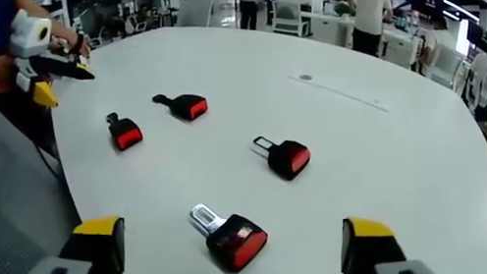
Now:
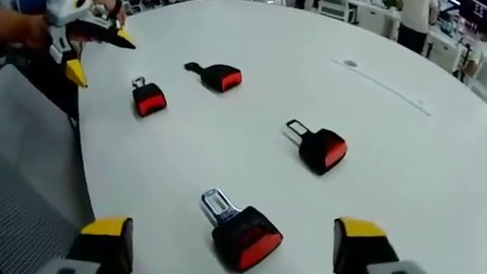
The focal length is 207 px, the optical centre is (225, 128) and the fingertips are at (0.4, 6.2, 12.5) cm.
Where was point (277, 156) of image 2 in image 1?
[248, 169]
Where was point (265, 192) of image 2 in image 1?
[244, 199]
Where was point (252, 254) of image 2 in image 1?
[244, 254]
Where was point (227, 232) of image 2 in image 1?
[218, 239]
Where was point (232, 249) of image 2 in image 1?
[224, 253]
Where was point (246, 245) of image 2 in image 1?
[236, 246]
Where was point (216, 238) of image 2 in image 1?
[210, 246]
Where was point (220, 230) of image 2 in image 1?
[211, 238]
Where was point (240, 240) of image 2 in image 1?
[229, 244]
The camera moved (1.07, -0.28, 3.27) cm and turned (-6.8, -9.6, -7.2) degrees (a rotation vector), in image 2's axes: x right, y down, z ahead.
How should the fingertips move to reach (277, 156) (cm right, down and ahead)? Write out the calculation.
Match in image 1: (248, 169)
Lens distortion: small
Without the rotation = (248, 169) rotated by (6.8, 9.6, 7.2) degrees = (279, 150)
Disparity in y = 150 - 156 = -6 px, too small to triangulate
Depth: about 25.0 cm
Right of the camera: about 6.4 cm
Down from the camera: about 3.5 cm
From the fingertips = (right, down, depth) - fingertips = (6.4, 3.5, 25.0) - (0.4, 6.2, 12.5) = (6.0, -2.7, 12.5) cm
Is that point where the fingertips would close? no
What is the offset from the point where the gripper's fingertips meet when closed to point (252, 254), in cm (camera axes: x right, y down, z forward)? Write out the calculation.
Match in image 1: (244, 254)
Lens distortion: large, but it has little effect on this depth
Without the rotation = (244, 254) rotated by (6.8, 9.6, 7.2) degrees = (263, 228)
Disparity in y = 228 - 254 = -26 px
Pixels from centre = 228 - 128 = 100 px
Depth = (focal length * move down - pixels from centre * move ahead) / disparity = (207 * (-0.28) - 100 * 3.27) / (-26) = (-57.96 - 327) / (-26) = -384.96 / (-26) = 14.8 cm
Right of the camera: about 2.3 cm
Down from the camera: about 10.5 cm
From the fingertips = (right, down, depth) - fingertips = (2.3, 10.5, 14.8) - (0.4, 6.2, 12.5) = (1.9, 4.3, 2.3) cm
Is that point where the fingertips would close? no
